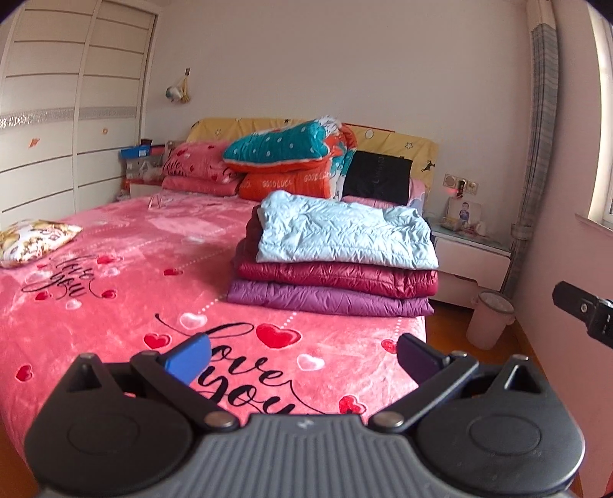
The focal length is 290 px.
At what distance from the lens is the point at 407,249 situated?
62.3cm

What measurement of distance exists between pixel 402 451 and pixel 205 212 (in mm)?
1371

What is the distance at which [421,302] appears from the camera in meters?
0.64

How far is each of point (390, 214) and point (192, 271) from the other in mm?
548

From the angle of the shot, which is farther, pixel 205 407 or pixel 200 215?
pixel 200 215

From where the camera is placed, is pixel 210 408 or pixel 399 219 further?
pixel 399 219

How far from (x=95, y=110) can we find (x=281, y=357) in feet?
8.64

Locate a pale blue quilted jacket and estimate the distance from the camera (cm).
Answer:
[345, 234], 61.6 cm

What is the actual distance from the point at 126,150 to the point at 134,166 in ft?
0.65

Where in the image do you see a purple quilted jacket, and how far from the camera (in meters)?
(329, 300), 0.605 meters

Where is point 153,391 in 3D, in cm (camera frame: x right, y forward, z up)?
(-4.6, 7.2, -3.7)

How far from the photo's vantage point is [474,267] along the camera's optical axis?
143.0 cm

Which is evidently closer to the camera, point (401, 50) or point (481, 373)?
point (481, 373)

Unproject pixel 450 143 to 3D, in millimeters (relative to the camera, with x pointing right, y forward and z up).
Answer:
(942, 1552, 813)

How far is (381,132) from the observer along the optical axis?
162.1 cm

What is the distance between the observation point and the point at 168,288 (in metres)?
0.63

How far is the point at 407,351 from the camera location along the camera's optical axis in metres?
0.13

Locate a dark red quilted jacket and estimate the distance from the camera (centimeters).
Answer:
(338, 278), 59.5 centimeters

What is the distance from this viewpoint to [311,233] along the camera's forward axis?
60.4 centimetres

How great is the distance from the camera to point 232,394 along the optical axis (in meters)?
0.39

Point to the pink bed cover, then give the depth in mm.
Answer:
(115, 275), 646 mm

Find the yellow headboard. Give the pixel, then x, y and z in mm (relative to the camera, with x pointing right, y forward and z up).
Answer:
[398,142], at (578, 1591, 788)
